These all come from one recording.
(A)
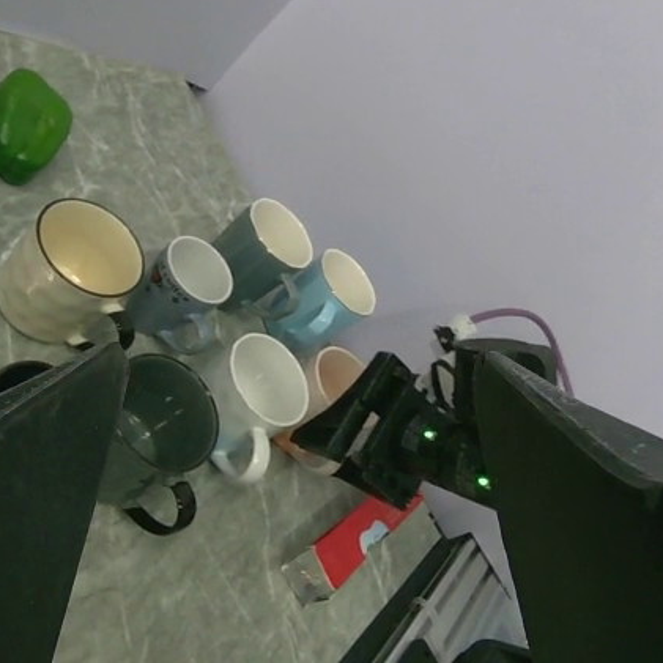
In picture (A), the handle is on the left.
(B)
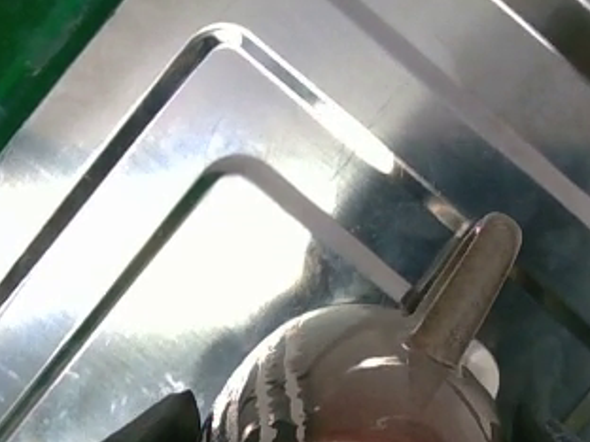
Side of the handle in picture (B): right.
